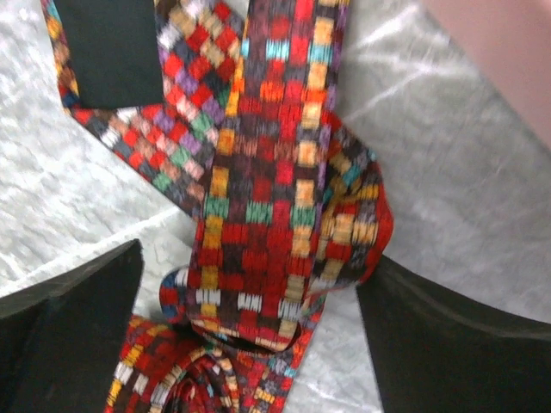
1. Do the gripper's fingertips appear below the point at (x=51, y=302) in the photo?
No
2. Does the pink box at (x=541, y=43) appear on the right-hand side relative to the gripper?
Yes
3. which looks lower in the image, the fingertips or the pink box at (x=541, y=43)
The fingertips
